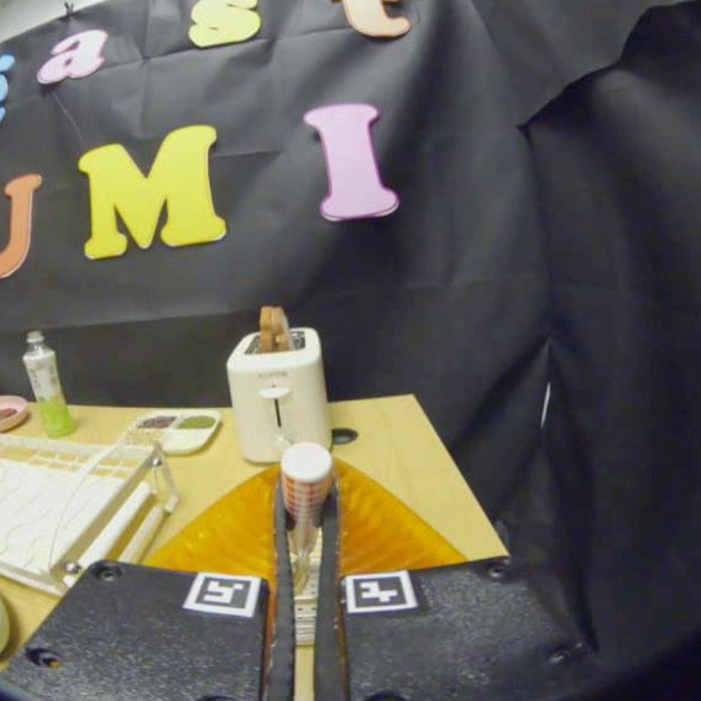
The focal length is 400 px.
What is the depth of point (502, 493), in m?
0.89
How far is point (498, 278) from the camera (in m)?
0.82
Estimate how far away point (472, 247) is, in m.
0.83
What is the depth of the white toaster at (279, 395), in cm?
51.8
